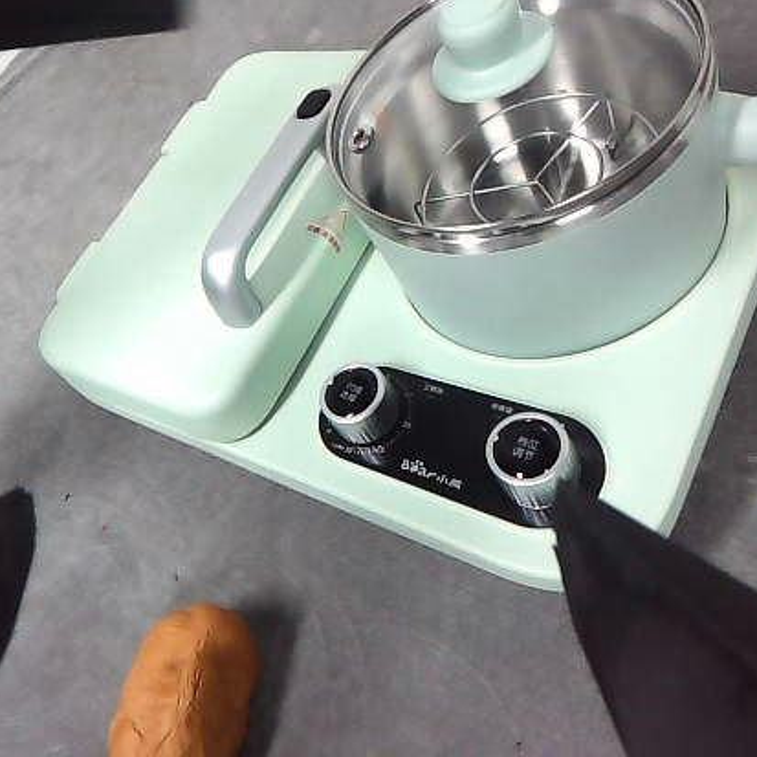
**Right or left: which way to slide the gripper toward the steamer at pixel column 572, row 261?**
right

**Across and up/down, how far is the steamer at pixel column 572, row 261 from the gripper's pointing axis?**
105 mm right, 23 mm down

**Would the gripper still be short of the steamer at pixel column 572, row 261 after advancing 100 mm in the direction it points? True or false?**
true

